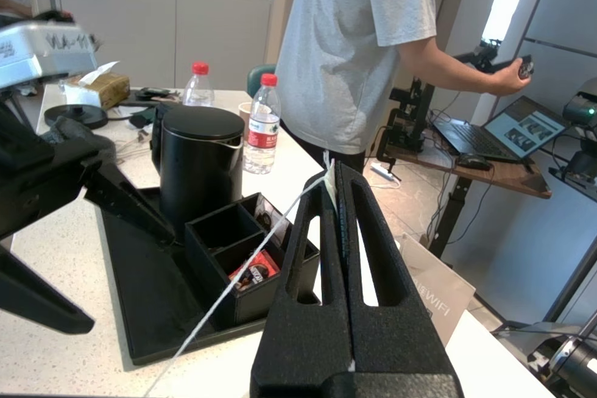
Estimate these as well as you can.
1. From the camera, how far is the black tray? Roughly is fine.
50 cm
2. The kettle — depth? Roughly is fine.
55 cm
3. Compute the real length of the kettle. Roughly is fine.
17 cm
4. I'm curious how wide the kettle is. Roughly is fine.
12 cm
